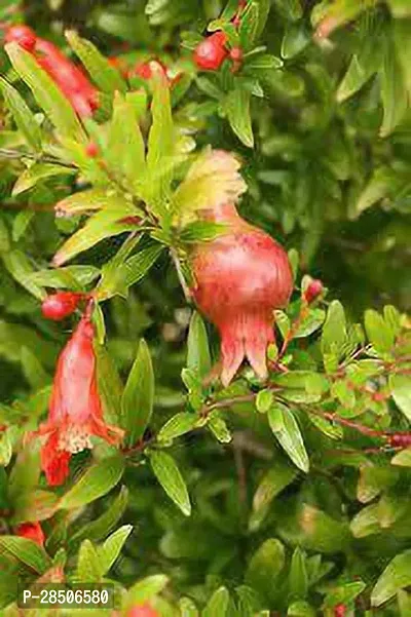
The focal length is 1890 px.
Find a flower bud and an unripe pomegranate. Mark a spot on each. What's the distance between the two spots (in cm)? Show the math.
Flower bud: pixel (61, 305), depth ≈ 64.2 cm
Unripe pomegranate: pixel (240, 287), depth ≈ 63.9 cm
Gap in the image plane ≈ 6.1 cm
Depth gap = 64.2 - 63.9 = 0.3 cm
Distance = √(gap in the image plane² + depth gap²) = √(6.1² + 0.3²) = 6.1 cm
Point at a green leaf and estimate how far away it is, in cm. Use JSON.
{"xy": [159, 145], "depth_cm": 62.3}
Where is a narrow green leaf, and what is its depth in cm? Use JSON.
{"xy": [138, 395], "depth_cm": 67.2}
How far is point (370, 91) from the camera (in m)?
0.766
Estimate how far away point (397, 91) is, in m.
0.678
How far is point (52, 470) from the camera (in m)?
0.666
